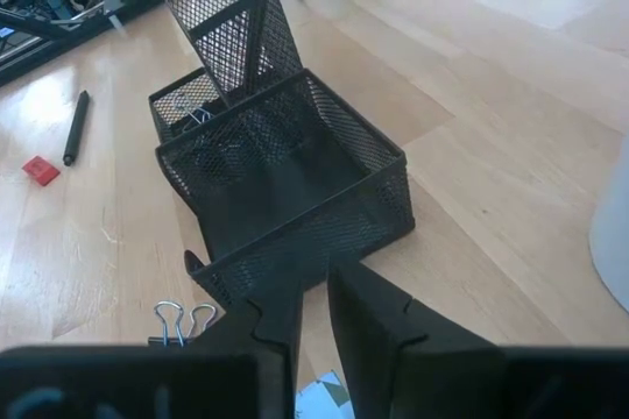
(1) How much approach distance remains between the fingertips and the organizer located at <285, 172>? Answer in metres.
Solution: 0.148 meters.
